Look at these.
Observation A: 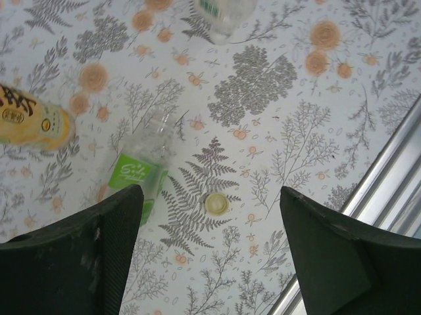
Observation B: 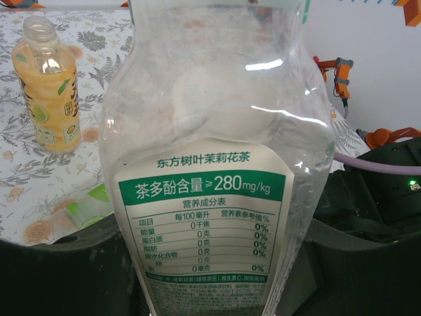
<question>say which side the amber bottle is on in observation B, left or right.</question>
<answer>Left.</answer>
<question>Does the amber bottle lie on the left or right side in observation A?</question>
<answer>Left.</answer>
